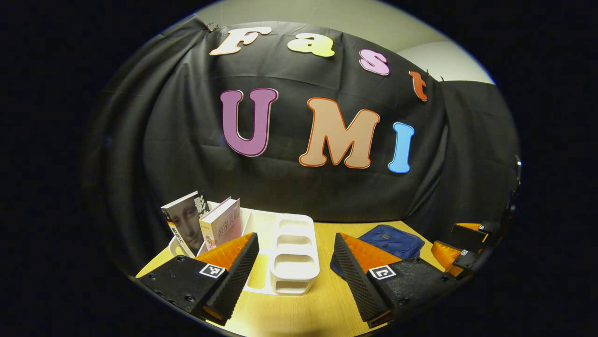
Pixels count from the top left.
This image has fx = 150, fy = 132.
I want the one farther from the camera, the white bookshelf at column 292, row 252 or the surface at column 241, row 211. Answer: The surface at column 241, row 211.
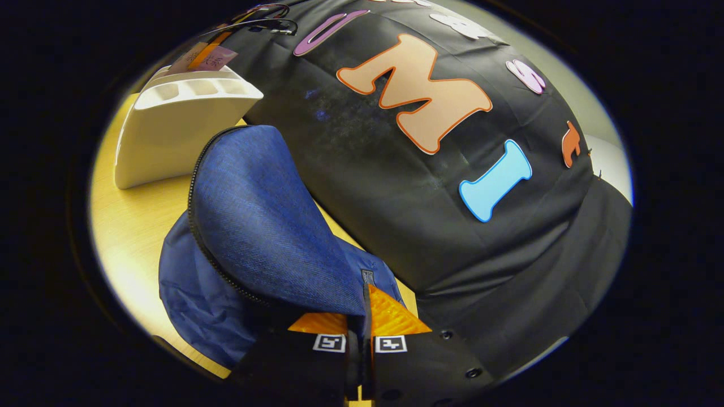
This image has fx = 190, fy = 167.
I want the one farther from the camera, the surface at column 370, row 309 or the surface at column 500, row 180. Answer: The surface at column 500, row 180.
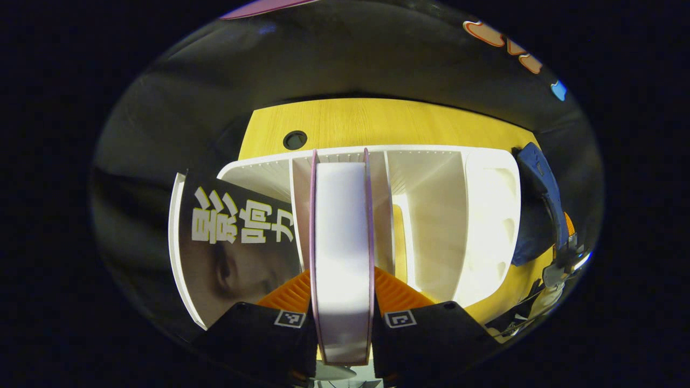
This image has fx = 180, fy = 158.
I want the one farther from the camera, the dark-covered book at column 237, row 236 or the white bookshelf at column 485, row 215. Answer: The white bookshelf.
